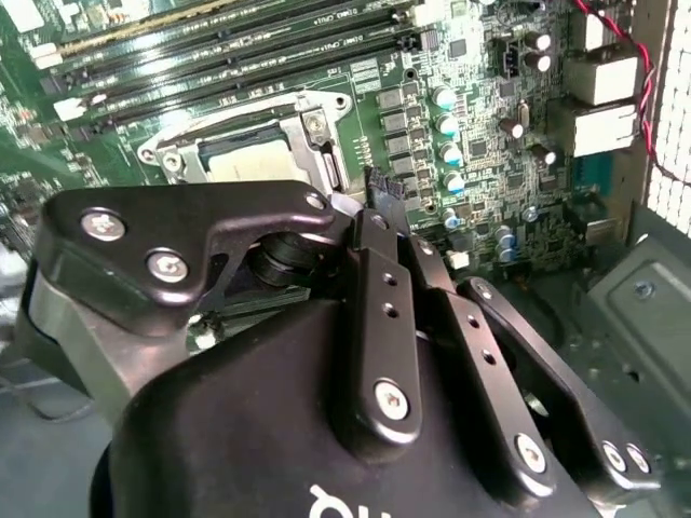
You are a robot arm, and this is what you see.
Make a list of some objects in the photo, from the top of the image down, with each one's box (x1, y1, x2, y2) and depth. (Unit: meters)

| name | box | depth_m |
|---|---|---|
| green motherboard | [0, 0, 604, 272] | 0.183 |
| red black wire | [573, 0, 691, 187] | 0.165 |

